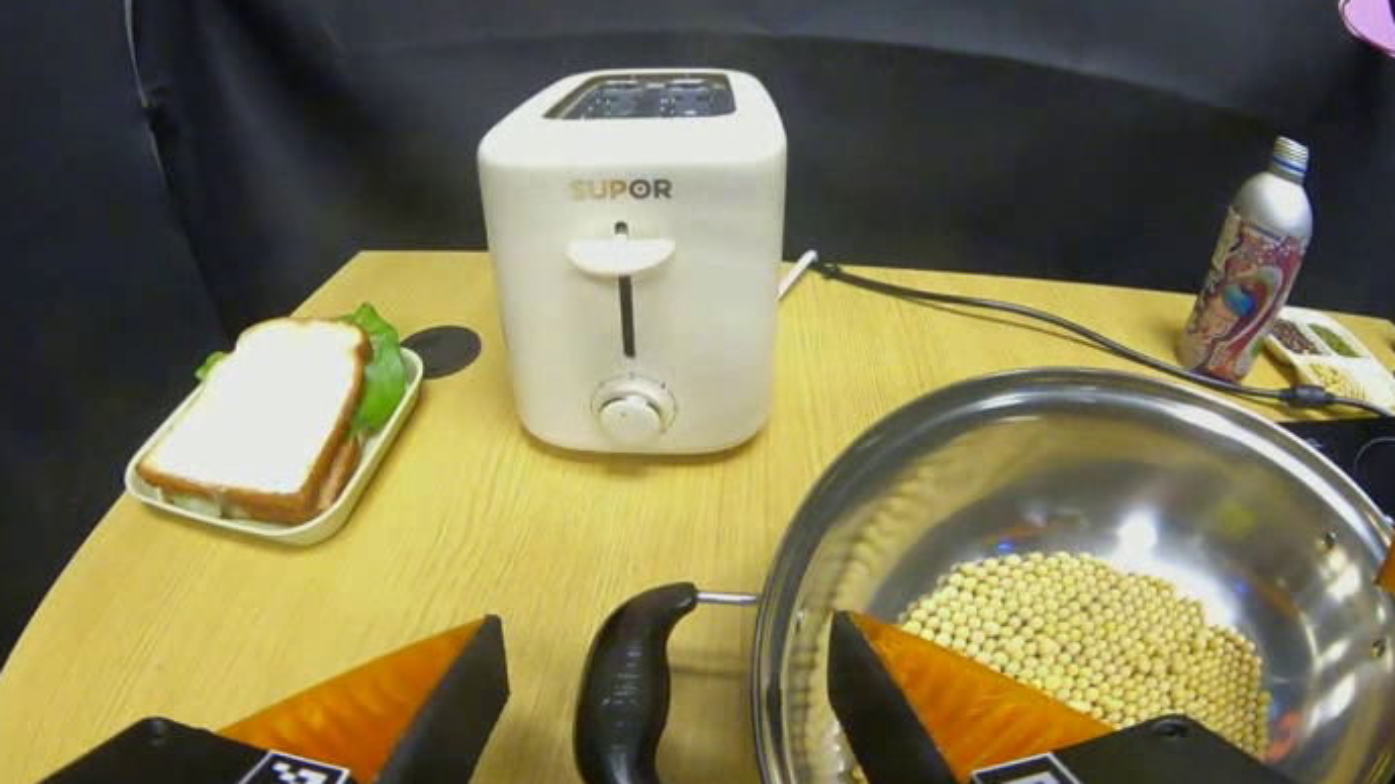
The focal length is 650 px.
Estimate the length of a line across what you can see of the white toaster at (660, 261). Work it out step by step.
Actual size: about 10.8 cm
Edges: (492, 261), (781, 261)
Size in the image = 781 - 492 = 289 px
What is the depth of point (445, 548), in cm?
23.9
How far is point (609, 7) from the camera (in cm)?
43.5
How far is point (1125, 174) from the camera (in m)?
0.497
